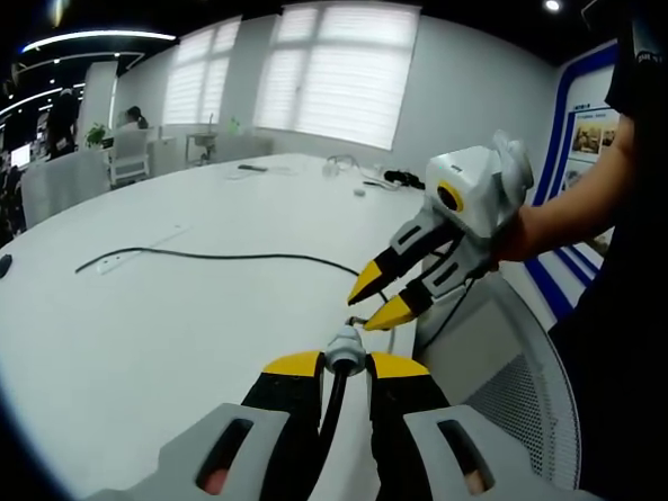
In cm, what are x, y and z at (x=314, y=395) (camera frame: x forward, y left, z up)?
(7.2, 0.7, -5.1)

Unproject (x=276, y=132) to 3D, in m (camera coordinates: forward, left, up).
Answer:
(2.631, 0.722, 1.453)

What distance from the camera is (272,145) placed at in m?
2.718

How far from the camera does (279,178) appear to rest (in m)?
1.137

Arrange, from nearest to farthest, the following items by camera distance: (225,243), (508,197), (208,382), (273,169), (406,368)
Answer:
(406,368) < (508,197) < (208,382) < (225,243) < (273,169)

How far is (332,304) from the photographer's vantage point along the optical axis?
16.23 inches

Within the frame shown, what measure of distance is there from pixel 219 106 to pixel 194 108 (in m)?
0.663

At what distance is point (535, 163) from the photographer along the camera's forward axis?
1.589 m

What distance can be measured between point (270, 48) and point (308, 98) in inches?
40.27

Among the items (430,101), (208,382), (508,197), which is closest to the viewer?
(508,197)

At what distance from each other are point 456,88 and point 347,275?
2.287 m

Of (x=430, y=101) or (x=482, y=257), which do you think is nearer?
(x=482, y=257)

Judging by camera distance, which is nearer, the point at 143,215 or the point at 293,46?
the point at 143,215

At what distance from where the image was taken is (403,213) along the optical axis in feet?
3.260

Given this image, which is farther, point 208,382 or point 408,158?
point 408,158

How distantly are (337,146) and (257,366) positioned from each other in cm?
253.2

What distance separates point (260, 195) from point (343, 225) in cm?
35.5

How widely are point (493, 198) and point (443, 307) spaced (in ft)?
0.848

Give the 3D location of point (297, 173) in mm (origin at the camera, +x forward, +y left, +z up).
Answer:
(1295, 207, 433)

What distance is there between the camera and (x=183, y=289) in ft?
1.170

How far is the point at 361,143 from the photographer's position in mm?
2349

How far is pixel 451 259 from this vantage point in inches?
7.50

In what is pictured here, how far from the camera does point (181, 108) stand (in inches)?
118.32
